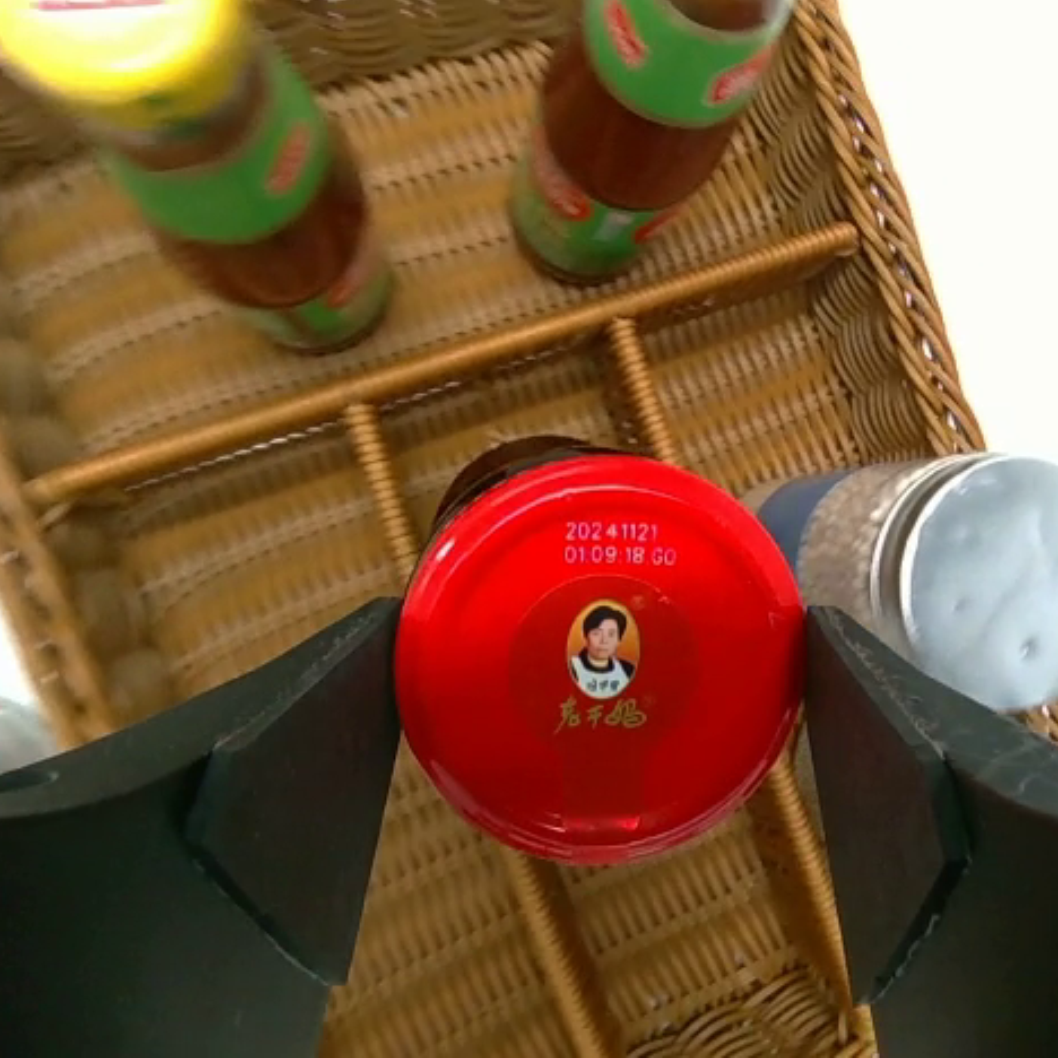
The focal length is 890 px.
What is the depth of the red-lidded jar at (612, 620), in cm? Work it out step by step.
Real size ≈ 6.1 cm
Opposite edges: (535, 852), (665, 464)
Apparent size = √((665 - 535)² + (852 - 464)²) = 409 px
Depth = focal length · real size / apparent size = 890 · 6.1 / 409 = 13.3 cm
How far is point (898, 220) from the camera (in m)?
0.29
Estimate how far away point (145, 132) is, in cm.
13.6
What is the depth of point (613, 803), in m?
0.13
